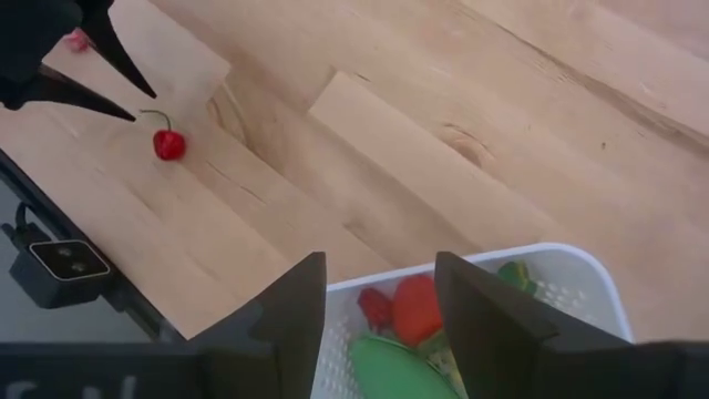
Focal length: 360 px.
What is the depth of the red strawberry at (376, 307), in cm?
24.0
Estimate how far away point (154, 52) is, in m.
0.318
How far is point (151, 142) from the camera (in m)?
0.309
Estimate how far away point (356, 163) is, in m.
0.271
